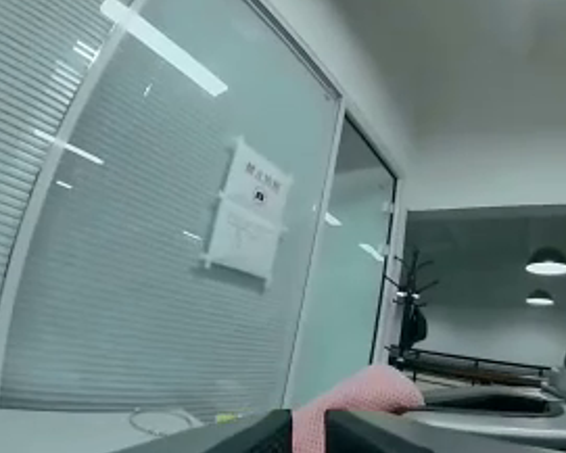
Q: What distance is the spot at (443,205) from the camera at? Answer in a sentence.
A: The depth is 2.18m.
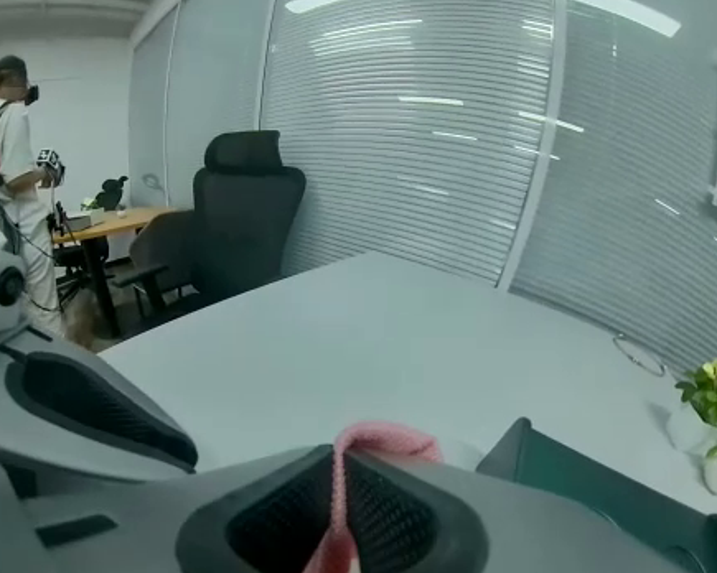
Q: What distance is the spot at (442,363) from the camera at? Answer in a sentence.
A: The depth is 0.32m.
